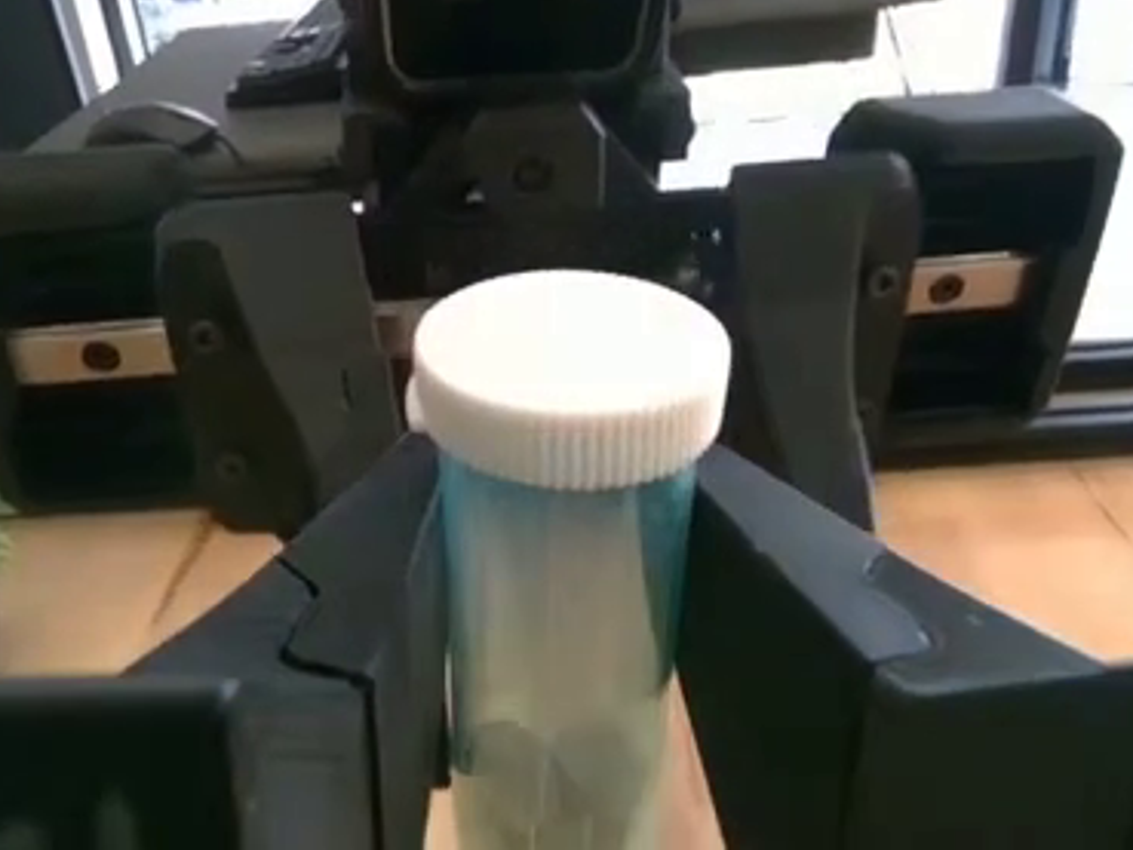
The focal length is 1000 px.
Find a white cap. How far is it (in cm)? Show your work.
Pixel: (572, 360)
Edge pixels: (417, 365), (722, 395)
Span in pixels = √((722 - 417)² + (395 - 365)²) = 306 px
Physical span ≈ 2.6 cm
Distance from the camera = focal length × physical span / span in pixels = 1000 × 2.6 / 306 = 8.5 cm
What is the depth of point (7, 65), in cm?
275.6
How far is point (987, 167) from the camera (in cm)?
15.3
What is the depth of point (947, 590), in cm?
6.8
